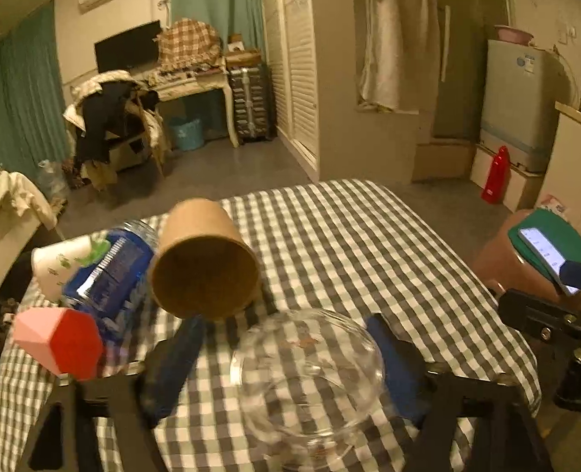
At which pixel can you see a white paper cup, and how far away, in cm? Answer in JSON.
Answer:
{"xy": [61, 263], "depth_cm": 20.0}

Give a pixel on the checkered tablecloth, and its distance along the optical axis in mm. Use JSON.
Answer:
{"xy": [336, 246], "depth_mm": 284}

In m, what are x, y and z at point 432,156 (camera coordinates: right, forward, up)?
(0.893, 1.421, 0.512)

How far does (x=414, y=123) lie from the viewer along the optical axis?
1254 millimetres

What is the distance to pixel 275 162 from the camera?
1.867 m

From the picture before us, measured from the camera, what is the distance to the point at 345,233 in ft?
0.988

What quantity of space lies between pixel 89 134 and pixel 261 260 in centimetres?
158.5

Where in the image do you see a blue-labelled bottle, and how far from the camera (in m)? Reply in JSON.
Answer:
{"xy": [116, 271], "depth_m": 0.187}

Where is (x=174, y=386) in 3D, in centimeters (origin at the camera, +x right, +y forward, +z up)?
(-3.8, 6.9, -4.9)

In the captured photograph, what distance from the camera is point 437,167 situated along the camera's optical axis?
1484 mm

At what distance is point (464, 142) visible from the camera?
1.403m

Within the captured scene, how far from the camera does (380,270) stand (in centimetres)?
25.0

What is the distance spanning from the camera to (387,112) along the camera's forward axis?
1183 mm

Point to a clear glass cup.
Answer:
(309, 386)

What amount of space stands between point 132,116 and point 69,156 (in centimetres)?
159.3

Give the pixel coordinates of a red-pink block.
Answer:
(61, 343)

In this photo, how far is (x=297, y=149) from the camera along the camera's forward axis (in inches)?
69.03

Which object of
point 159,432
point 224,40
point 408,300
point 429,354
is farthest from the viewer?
point 224,40

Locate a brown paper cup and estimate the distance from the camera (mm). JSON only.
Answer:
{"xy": [205, 267], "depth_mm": 236}

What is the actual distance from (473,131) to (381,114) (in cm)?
83.6

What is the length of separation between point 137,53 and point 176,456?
288.0cm

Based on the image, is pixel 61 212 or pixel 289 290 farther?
pixel 61 212

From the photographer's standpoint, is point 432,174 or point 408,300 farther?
point 432,174
